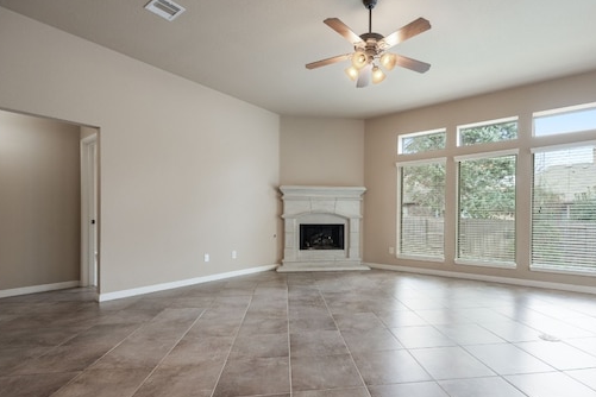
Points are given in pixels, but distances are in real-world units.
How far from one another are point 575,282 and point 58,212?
8.09 meters

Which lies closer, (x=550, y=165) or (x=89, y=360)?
(x=89, y=360)

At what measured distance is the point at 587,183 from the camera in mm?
4354

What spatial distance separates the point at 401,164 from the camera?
641 centimetres

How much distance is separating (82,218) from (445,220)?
250 inches

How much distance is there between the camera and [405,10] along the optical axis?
3.26m

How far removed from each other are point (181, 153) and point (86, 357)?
329cm

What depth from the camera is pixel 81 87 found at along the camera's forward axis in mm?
4200

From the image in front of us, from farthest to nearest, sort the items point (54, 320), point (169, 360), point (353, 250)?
point (353, 250) > point (54, 320) > point (169, 360)

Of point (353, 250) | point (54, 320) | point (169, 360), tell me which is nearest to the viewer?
point (169, 360)

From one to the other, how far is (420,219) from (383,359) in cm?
435

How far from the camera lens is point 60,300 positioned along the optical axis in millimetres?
4410

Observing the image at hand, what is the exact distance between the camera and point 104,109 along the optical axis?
438 cm

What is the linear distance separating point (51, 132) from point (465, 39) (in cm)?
606

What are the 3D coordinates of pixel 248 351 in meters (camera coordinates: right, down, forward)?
(-0.41, 1.29, 2.57)

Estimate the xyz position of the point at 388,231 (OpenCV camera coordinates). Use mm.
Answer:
(1982, 726, 6509)

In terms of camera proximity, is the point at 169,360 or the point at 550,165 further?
the point at 550,165

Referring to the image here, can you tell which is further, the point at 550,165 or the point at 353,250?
the point at 353,250

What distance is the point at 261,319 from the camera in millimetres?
3393

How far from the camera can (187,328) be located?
3.15m

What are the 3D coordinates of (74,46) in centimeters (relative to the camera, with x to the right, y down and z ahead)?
(-265, -180, 415)

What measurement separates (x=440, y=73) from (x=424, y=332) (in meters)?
3.77

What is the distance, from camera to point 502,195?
5.16 metres
